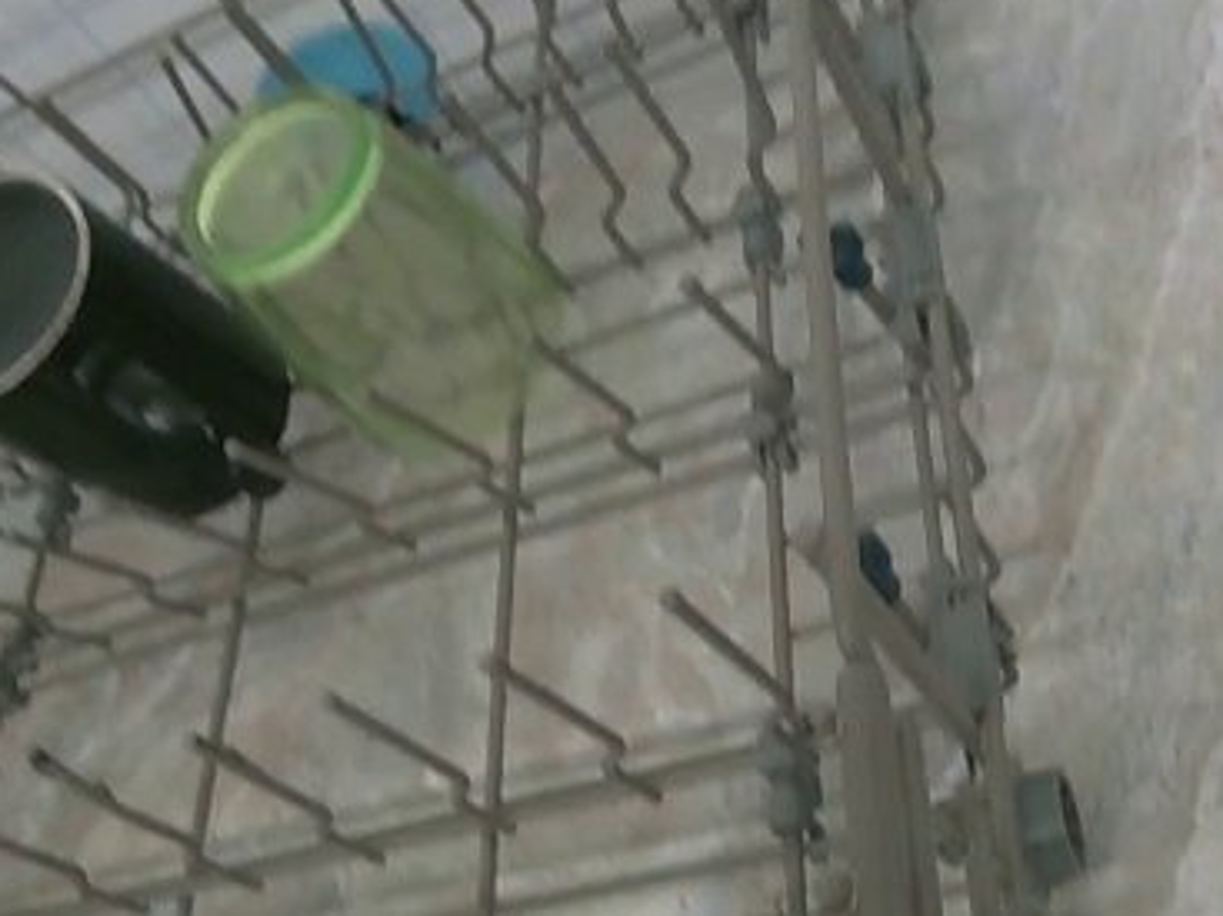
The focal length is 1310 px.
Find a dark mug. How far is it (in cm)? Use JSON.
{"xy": [31, 324], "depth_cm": 37.5}
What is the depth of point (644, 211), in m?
0.484
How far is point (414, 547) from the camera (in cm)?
45.9
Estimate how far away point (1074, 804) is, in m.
0.312
